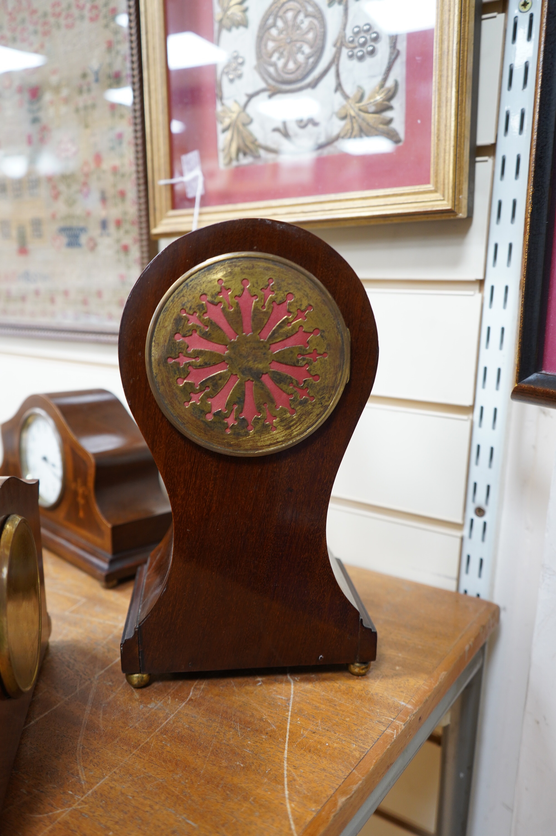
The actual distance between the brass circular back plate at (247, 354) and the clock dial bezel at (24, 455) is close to 27 cm.
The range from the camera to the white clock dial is 58 cm.
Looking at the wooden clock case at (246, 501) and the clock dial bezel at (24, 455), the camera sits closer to the wooden clock case.
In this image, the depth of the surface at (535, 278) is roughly 40 cm.
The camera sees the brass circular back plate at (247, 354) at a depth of 40 cm.
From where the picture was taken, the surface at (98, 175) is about 64 cm away.
